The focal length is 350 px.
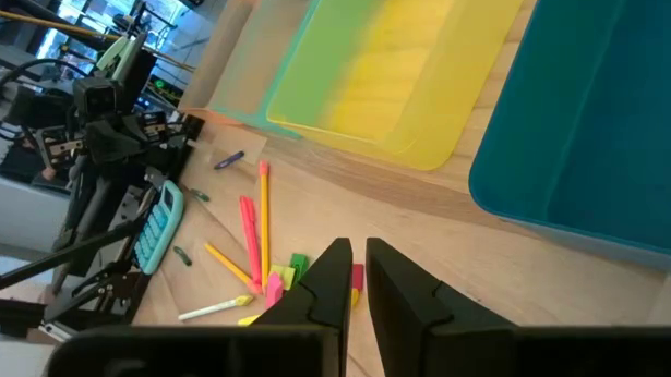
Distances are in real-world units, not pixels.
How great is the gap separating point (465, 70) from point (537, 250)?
0.13 m

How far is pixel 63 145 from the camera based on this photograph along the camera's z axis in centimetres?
48.0

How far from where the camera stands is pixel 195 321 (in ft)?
1.44

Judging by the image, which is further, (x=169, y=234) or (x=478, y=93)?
(x=169, y=234)

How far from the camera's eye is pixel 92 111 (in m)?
0.52

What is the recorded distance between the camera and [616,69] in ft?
0.66

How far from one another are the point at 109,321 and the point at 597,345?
0.79 metres

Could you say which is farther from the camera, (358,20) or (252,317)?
(358,20)

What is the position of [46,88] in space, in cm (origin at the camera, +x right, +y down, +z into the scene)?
(-43.7, -15.1, 52.4)

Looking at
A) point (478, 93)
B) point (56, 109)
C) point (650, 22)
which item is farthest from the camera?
point (56, 109)

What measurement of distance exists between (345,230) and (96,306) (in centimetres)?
56.4

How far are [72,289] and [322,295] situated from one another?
741 mm

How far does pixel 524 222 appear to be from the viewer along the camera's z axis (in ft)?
0.48

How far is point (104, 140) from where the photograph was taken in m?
0.50

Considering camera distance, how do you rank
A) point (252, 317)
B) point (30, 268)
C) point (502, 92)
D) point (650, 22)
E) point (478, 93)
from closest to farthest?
1. point (502, 92)
2. point (650, 22)
3. point (478, 93)
4. point (252, 317)
5. point (30, 268)

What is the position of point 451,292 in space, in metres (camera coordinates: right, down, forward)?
(0.023, 0.021, 0.071)

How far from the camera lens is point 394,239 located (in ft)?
0.89

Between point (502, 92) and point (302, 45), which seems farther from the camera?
point (302, 45)

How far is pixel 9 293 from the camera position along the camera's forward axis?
606 millimetres

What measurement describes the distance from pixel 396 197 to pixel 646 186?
0.15 meters

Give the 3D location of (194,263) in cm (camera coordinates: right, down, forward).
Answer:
(-20.4, 10.8, 50.8)

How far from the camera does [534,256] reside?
0.20 m

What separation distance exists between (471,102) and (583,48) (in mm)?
73
